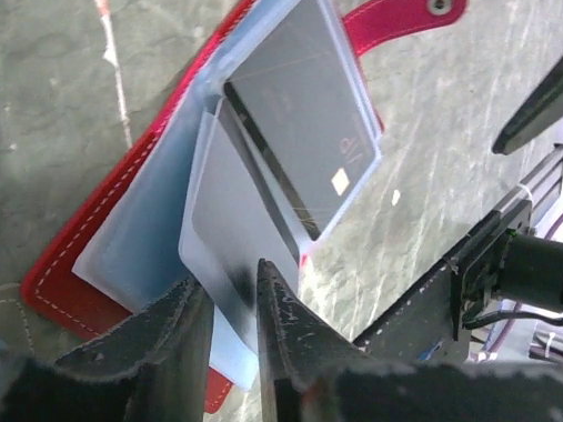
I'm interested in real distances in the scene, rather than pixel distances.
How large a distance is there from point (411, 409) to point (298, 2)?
0.16 metres

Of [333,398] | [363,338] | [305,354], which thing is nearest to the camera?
[333,398]

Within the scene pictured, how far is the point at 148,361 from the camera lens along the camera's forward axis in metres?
0.07

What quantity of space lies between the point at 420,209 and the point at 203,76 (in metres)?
0.21

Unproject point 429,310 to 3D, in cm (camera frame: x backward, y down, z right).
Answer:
(-36.6, 7.5, 11.0)

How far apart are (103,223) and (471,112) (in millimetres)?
305

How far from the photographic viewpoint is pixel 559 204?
68.4 cm

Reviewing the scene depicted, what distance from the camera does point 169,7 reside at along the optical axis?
14.4 cm

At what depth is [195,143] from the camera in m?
0.15

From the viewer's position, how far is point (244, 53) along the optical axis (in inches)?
6.13

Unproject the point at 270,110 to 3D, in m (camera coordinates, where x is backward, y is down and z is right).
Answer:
(-0.168, -0.035, -0.004)

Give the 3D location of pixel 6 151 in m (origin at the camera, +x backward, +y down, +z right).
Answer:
(-0.115, -0.015, -0.068)

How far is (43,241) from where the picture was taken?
127 millimetres

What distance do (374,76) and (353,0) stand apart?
0.133 feet

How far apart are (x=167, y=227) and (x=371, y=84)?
0.463 feet

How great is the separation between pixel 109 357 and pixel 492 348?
0.53 metres

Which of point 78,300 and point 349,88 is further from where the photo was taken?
point 349,88

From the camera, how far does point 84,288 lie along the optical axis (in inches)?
5.34

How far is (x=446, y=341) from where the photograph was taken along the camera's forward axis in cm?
40.6

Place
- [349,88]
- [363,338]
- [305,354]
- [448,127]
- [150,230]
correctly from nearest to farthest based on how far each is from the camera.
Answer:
[305,354]
[150,230]
[349,88]
[363,338]
[448,127]

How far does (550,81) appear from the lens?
14.3 cm

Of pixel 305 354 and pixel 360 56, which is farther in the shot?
pixel 360 56

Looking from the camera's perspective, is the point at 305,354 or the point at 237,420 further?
the point at 237,420
